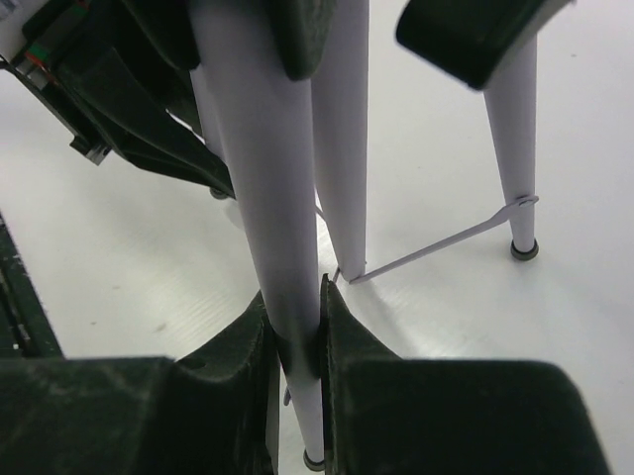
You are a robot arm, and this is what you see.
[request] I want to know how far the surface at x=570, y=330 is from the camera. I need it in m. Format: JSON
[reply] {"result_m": 0.285}
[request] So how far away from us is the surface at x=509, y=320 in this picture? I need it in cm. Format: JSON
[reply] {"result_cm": 29.4}
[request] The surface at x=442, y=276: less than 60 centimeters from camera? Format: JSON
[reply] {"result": true}
